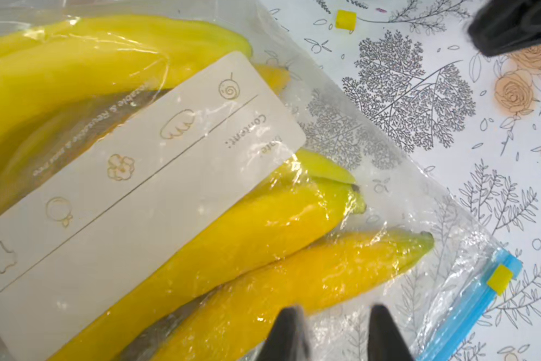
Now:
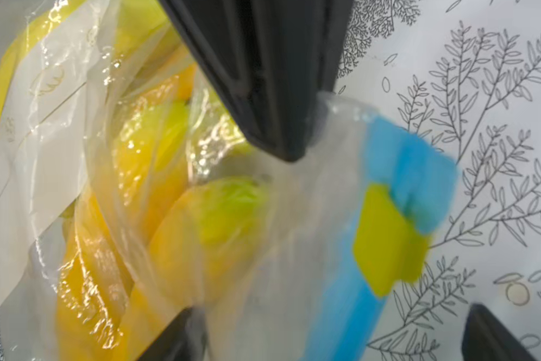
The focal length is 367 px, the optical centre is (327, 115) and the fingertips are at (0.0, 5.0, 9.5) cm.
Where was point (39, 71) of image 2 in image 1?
[172, 115]
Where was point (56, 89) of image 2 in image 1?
[183, 135]
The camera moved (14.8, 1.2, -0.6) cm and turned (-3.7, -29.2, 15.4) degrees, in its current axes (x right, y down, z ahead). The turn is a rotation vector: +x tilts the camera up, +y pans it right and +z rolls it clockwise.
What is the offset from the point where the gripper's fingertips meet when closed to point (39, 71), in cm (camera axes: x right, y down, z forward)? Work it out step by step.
Match in image 1: (172, 115)
Lens distortion: small
Corrected for the turn = (172, 115) rotated by (3.7, 29.2, -15.4) degrees = (367, 106)
Parallax in x = 367 - 39 = 328 px
Pixels from centre = 367 - 327 = 40 px
Depth = (focal length * move right - pixels from centre * move ahead) / parallax = (367 * 14.8 - 40 * (-0.6)) / 328 = (5431.6 - (-24)) / 328 = 5455.6 / 328 = 16.6 cm
Right of the camera = (x - centre x) * depth / focal length = (39 - 327) * 16.6 / 367 = -13.0 cm
Down from the camera = (y - centre y) * depth / focal length = (71 - 115) * 16.6 / 367 = -2.0 cm
From the fingertips = (right, down, depth) - fingertips = (-13.0, -2.0, 16.6) - (0.0, 5.0, 9.5) = (-13.0, -7.0, 7.1) cm
Is that point where the fingertips would close? no
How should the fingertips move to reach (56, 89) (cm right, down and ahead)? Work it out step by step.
Match in image 1: (183, 135)
Lens distortion: small
Corrected for the turn = (183, 135) rotated by (3.7, 29.2, -15.4) degrees = (382, 121)
Parallax in x = 382 - 56 = 326 px
Pixels from centre = 382 - 327 = 55 px
Depth = (focal length * move right - pixels from centre * move ahead) / parallax = (367 * 14.8 - 55 * (-0.6)) / 326 = (5431.6 - (-33)) / 326 = 5464.6 / 326 = 16.8 cm
Right of the camera = (x - centre x) * depth / focal length = (56 - 327) * 16.8 / 367 = -12.4 cm
Down from the camera = (y - centre y) * depth / focal length = (89 - 115) * 16.8 / 367 = -1.2 cm
From the fingertips = (right, down, depth) - fingertips = (-12.4, -1.2, 16.8) - (0.0, 5.0, 9.5) = (-12.4, -6.2, 7.3) cm
Is that point where the fingertips would close? no
